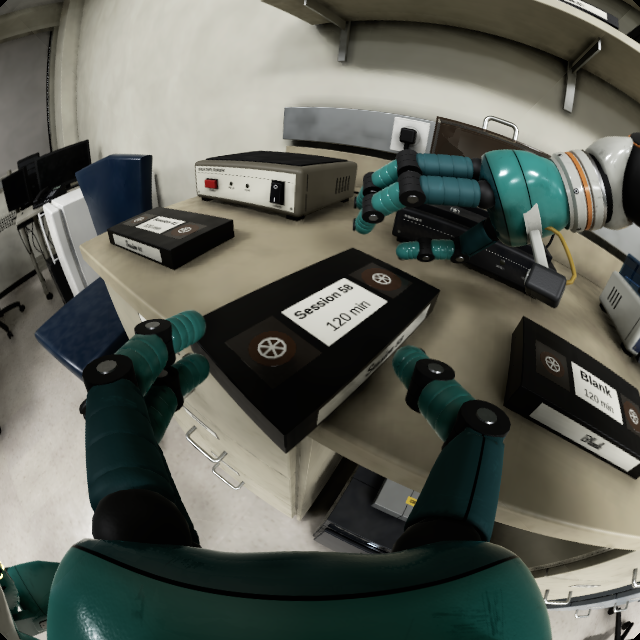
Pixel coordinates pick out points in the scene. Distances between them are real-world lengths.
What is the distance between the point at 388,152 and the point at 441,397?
62.7cm

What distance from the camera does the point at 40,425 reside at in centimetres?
78.0

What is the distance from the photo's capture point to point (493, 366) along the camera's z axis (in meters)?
0.192

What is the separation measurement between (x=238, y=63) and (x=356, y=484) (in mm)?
1225

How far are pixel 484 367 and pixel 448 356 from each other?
1.35 inches

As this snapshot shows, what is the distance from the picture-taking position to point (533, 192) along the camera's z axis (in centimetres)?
11.5

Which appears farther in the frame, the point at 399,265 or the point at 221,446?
the point at 221,446

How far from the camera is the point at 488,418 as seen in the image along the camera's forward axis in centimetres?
7.3

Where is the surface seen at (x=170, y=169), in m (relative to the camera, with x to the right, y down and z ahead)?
(-0.710, -0.715, 1.005)

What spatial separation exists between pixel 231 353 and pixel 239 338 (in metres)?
0.013

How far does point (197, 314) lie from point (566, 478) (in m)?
0.258

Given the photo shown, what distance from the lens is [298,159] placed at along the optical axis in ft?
1.316

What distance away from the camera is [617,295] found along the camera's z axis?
0.258 m

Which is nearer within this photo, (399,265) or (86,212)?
(399,265)

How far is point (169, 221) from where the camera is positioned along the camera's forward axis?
31.5 cm

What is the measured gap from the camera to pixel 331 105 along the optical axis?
1.825 ft

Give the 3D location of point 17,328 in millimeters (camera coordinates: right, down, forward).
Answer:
(-2524, 71, 1214)

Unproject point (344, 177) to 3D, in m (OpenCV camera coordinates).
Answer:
(0.045, -0.260, 0.443)

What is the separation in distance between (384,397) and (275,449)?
19.9cm

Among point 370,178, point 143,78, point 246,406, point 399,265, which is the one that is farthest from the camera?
point 143,78

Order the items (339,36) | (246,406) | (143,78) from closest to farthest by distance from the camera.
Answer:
(246,406) < (339,36) < (143,78)

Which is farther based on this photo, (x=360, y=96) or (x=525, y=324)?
(x=360, y=96)

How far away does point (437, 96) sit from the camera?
1.386ft
